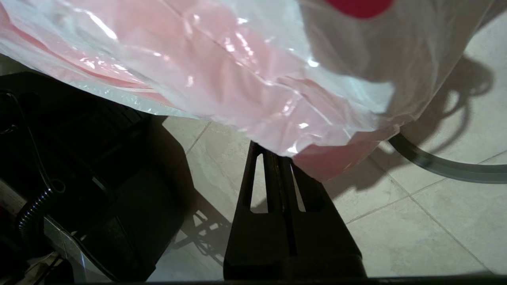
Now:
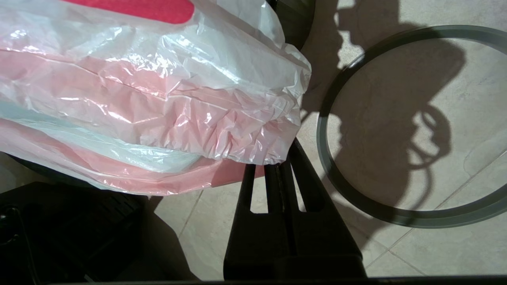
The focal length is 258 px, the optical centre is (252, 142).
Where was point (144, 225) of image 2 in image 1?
[150, 136]
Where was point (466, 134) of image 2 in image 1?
out of view
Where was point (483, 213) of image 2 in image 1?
out of view
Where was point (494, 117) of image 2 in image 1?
out of view
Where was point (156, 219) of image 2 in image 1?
[164, 131]
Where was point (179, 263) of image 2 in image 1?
[183, 178]
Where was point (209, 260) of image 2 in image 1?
[216, 180]
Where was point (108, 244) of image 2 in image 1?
[115, 150]
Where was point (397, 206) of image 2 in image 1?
[438, 154]
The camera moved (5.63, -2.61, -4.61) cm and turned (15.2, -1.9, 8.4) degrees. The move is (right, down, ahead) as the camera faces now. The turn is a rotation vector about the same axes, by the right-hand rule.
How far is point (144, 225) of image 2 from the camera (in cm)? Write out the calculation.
In image 1: (150, 136)
Lens distortion: small
With the camera's turn undone = (150, 136) rotated by (-15.2, 1.9, -8.4) degrees = (162, 220)
Shift in x = 162 − 144 = 18 px
Pixels from centre = 162 − 252 = -90 px
Depth = (focal length × move right − pixels from centre × move ahead) / shift = (258 × 5.63 − (-90) × (-4.61)) / 18 = (1452.54 − 414.9) / 18 = 1037.64 / 18 = 57.6 cm
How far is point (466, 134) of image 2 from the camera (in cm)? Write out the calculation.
In image 1: out of view, so can't triangulate
Estimated depth ≈ 30.5 cm
